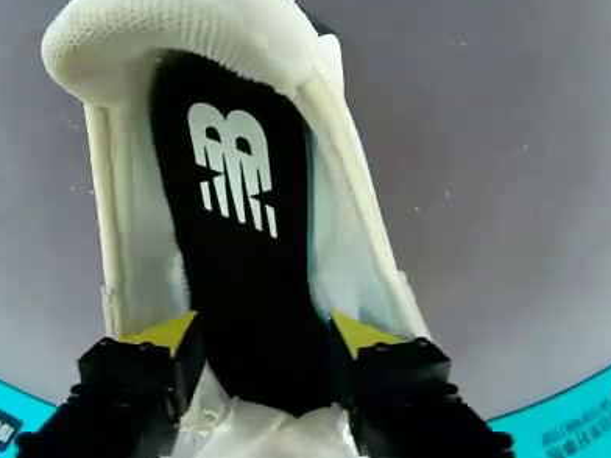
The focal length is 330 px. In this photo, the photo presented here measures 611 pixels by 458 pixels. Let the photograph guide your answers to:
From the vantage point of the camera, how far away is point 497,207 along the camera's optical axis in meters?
0.179

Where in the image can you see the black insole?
(245,260)

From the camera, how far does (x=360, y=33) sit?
140mm

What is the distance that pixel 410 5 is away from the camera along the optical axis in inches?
5.27

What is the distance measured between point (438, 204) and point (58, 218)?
0.776 feet

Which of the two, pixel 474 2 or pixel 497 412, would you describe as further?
pixel 497 412

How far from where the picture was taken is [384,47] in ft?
0.468

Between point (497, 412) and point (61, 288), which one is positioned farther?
point (497, 412)

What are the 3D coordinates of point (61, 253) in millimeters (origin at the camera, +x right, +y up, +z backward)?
(-166, -22, -182)

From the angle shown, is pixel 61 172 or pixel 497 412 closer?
pixel 61 172

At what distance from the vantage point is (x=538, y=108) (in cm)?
15.5

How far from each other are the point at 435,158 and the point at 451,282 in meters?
0.083

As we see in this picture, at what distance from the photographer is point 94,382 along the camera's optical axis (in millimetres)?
67

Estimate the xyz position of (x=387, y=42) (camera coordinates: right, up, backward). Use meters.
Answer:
(0.043, 0.090, -0.142)

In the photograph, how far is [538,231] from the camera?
0.187m

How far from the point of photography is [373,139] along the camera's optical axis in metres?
0.161

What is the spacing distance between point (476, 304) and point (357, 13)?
197 mm

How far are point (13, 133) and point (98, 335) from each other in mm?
164
